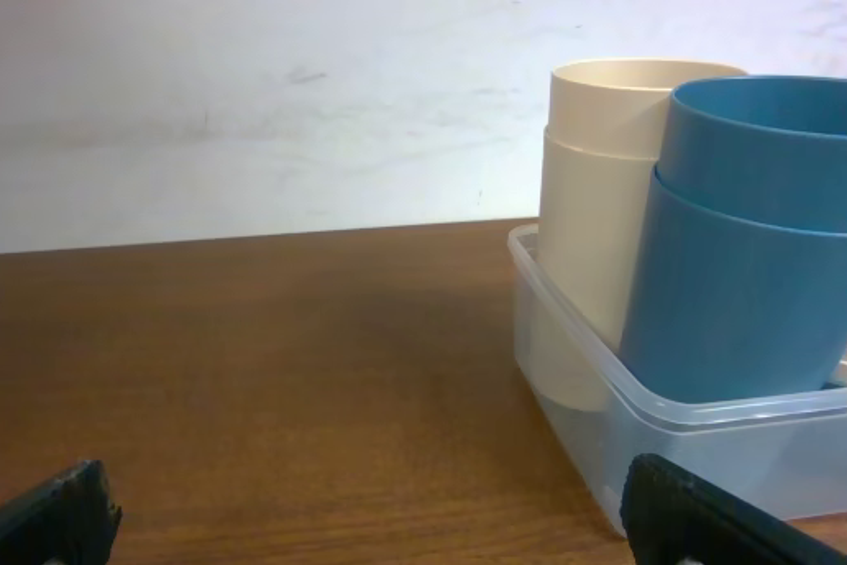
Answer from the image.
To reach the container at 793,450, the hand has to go right.
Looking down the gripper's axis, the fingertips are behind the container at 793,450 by 0.112m.
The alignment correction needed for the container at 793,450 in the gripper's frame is 0.189m to the right and 0.094m down.
